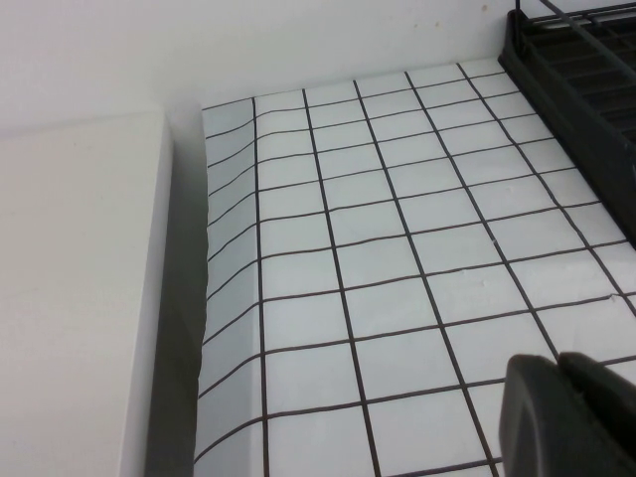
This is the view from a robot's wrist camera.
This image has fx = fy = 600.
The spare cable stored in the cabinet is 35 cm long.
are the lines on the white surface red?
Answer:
No, they're black.
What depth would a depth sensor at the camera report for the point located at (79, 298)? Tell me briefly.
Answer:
Depth: 39.3 cm.
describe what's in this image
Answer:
A white surface marked with a dark grid, with a plain white panel on the left, a black object at the upper right and a dark gripper at the lower right.
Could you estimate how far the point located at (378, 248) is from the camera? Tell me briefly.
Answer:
The point located at (378, 248) sits about 39.7 cm away.
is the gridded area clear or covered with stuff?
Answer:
The gridded area is mostly clear, with no objects resting in the middle of it.
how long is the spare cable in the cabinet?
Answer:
35 cm
